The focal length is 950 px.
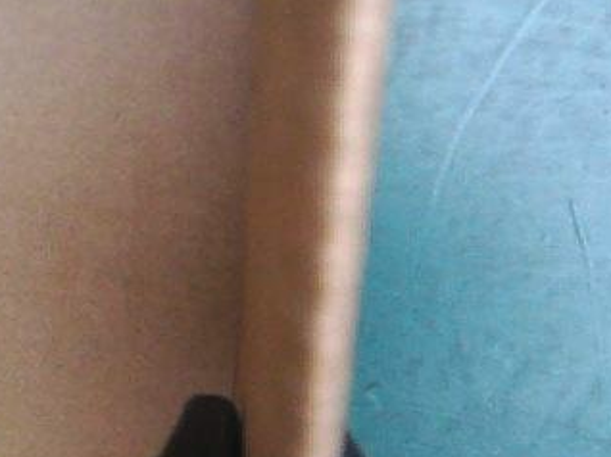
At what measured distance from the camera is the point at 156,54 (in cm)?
16.1

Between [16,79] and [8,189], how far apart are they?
19 millimetres

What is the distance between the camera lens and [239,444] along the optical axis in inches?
4.23

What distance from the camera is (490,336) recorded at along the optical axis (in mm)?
176

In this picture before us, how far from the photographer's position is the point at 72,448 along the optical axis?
17.3 centimetres

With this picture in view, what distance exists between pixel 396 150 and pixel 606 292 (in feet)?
0.149

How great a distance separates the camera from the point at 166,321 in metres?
0.169

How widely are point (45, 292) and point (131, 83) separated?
4.1 cm

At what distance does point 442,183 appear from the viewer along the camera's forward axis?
17.0 cm

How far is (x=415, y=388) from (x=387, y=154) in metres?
0.044

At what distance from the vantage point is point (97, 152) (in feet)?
0.536

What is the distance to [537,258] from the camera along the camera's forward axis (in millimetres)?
173

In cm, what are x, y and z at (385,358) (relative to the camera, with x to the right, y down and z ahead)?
(1.5, 2.4, 17.6)

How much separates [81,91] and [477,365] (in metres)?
0.087

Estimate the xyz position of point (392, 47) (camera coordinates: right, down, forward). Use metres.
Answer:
(0.015, -0.031, 0.165)

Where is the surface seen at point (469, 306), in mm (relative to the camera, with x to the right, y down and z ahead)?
(30, 14, 174)

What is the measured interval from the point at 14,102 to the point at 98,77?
15 mm

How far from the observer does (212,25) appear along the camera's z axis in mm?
160
